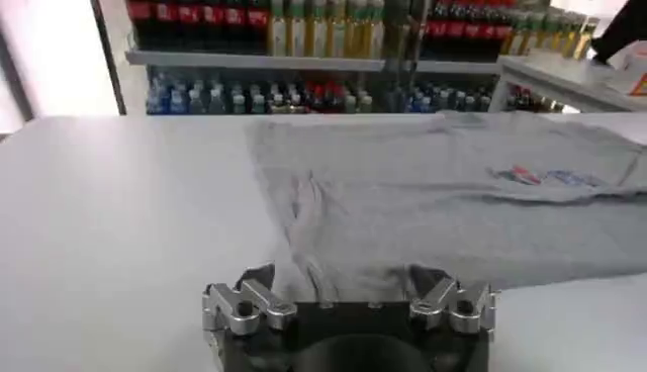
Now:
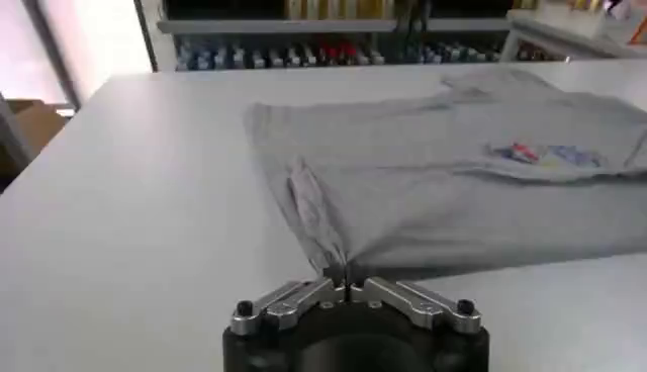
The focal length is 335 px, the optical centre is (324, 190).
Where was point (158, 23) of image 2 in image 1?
[126, 53]
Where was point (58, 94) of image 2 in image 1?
[15, 123]
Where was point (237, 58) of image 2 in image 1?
[214, 93]
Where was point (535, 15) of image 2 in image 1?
[527, 62]
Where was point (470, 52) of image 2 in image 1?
[459, 94]
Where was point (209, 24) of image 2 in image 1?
[185, 57]
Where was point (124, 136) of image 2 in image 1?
[16, 213]
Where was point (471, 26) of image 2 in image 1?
[461, 69]
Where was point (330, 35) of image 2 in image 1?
[315, 73]
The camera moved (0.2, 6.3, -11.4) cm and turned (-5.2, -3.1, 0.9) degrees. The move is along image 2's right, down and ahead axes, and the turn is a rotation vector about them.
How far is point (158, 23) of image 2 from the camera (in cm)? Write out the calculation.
Match in image 1: (126, 53)
Lens distortion: small
Without the rotation = (126, 53) rotated by (5.2, 3.1, -0.9) degrees = (140, 24)
Disparity in x = 140 − 158 = -18 px
Pixels from centre = 140 − 324 = -184 px
Depth = (focal length × move right − pixels from centre × move ahead) ÷ disparity = (335 × 0.2 − (-184) × (-11.4)) ÷ (-18) = (67 − 2097.6) ÷ (-18) = -2030.6 ÷ (-18) = 112.8 cm
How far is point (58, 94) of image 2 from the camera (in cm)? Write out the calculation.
Match in image 1: (15, 123)
Lens distortion: small
Without the rotation = (15, 123) rotated by (5.2, 3.1, -0.9) degrees = (40, 99)
Disparity in x = 40 − 58 = -18 px
Pixels from centre = 40 − 324 = -284 px
Depth = (focal length × move right − pixels from centre × move ahead) ÷ disparity = (335 × 0.2 − (-284) × (-11.4)) ÷ (-18) = (67 − 3237.6) ÷ (-18) = -3170.6 ÷ (-18) = 176.1 cm
